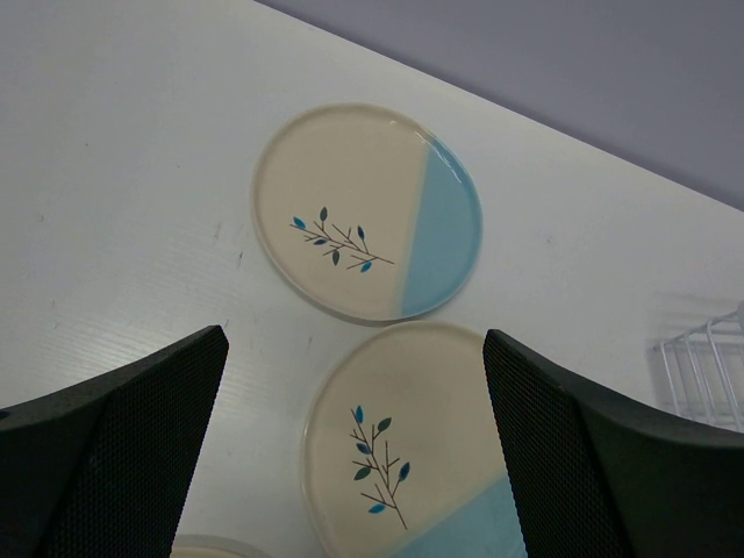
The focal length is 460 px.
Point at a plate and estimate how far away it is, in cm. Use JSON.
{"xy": [365, 206], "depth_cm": 40.3}
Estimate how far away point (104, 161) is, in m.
0.353
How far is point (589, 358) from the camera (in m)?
0.419
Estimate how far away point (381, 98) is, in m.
0.450
